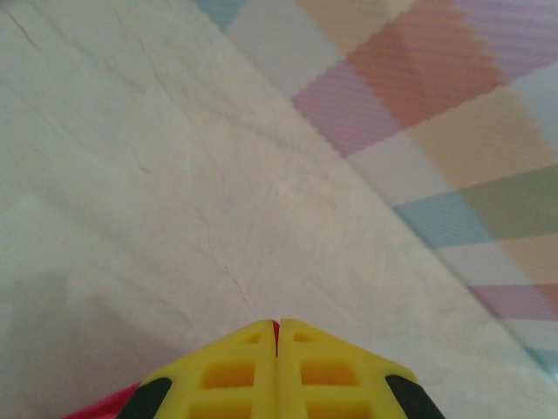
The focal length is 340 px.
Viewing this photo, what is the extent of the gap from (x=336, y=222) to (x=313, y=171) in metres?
0.057

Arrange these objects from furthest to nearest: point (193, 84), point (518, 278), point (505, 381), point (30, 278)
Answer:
point (505, 381)
point (518, 278)
point (193, 84)
point (30, 278)

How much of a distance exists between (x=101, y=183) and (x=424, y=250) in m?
0.368

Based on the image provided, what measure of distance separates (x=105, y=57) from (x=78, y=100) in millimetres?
42

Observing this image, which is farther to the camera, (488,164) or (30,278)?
(488,164)

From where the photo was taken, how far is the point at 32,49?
22.7 centimetres

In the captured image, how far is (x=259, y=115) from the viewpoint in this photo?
1.056 ft

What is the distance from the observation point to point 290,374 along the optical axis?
6.4cm

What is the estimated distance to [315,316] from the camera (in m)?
0.314

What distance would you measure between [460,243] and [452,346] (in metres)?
0.131

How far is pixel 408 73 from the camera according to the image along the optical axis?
27.2cm

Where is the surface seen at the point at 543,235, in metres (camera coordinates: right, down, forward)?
(0.269, 0.024, 0.338)

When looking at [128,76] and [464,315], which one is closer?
[128,76]

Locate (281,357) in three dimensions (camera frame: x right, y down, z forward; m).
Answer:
(0.001, 0.030, 0.070)

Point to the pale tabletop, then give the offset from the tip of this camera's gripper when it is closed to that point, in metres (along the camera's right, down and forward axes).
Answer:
(174,192), offset (-0.077, -0.049, 0.170)

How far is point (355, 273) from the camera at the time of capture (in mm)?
352

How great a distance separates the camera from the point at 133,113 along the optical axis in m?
0.257

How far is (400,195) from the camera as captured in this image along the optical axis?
15.10 inches
